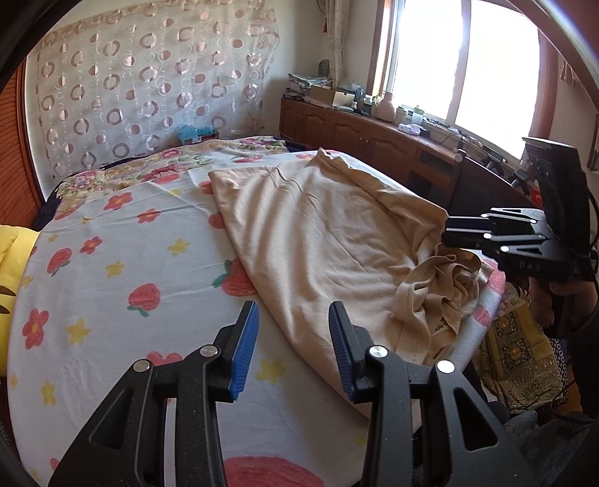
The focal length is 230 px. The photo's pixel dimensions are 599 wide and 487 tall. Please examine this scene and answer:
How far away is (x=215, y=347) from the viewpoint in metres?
0.08

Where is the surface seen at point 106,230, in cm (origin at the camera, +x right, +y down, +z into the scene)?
(-24.7, -2.9, 23.1)

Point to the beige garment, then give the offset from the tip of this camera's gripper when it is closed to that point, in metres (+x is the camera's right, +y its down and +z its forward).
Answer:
[321, 239], offset (0.031, -0.048, 0.124)

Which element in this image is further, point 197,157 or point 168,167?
point 197,157

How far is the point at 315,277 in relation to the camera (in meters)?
0.21

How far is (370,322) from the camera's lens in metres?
0.18

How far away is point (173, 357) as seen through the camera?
139 millimetres

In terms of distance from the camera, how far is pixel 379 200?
1.006 ft

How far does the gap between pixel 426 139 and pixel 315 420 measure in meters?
1.57

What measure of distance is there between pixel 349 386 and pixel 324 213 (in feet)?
0.80

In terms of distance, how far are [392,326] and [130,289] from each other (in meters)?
0.24

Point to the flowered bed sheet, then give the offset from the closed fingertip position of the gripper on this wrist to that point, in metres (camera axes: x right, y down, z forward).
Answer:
(112, 270), offset (-0.190, -0.016, 0.057)

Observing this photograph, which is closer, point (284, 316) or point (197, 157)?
point (284, 316)

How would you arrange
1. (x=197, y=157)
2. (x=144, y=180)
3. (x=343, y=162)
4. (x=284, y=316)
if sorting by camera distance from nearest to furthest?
(x=284, y=316) < (x=343, y=162) < (x=144, y=180) < (x=197, y=157)

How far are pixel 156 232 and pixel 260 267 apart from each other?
140mm

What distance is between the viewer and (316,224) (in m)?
0.27

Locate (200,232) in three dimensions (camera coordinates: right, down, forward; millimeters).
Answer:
(-105, -22, 247)

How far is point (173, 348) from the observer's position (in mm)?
145

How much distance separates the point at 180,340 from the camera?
0.495 ft
